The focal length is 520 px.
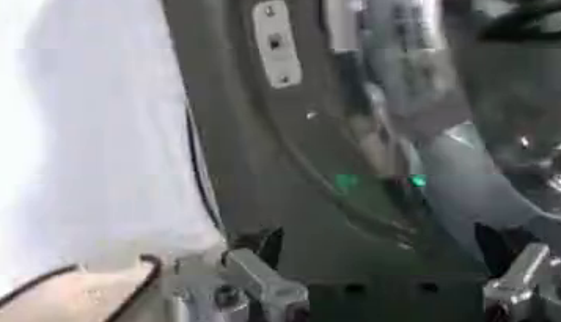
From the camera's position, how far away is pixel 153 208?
4.281 ft

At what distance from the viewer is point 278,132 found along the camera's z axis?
542mm

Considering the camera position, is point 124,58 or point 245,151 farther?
point 124,58

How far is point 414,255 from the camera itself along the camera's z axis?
59.2 centimetres

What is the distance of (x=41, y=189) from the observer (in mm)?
1239

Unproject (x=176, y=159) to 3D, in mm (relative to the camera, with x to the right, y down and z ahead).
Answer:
(-242, -7, 1304)

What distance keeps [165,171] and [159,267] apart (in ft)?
1.308

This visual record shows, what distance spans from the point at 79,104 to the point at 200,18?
810 mm

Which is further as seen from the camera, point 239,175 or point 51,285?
point 51,285

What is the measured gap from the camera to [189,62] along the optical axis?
20.69 inches

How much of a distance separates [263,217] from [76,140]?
2.677ft

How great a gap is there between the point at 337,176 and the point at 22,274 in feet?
3.164

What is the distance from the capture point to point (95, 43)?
121.6 cm

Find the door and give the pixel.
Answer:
(525, 121)

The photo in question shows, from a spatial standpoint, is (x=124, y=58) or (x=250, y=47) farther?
(x=124, y=58)

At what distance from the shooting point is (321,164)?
555 mm

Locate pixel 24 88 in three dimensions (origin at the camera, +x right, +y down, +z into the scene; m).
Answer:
(-0.542, -0.159, 1.197)

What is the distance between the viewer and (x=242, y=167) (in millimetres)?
545
